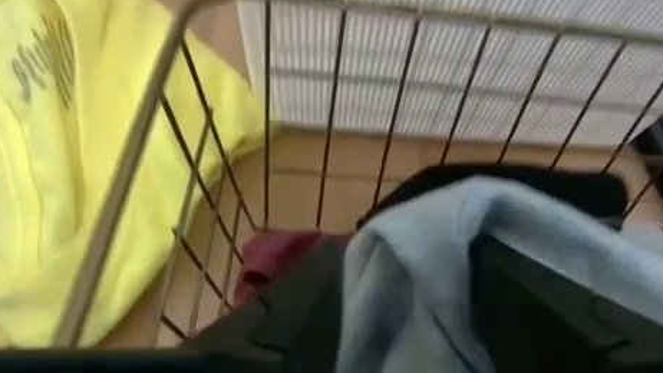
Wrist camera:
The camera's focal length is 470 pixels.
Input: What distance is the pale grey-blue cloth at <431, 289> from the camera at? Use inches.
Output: 4.1 in.
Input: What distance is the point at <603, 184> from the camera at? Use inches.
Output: 7.7 in.
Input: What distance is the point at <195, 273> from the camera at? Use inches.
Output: 9.2 in.
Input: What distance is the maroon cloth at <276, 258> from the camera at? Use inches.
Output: 8.3 in.
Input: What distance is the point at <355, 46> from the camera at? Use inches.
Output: 8.7 in.
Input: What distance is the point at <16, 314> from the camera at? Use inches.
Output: 7.3 in.
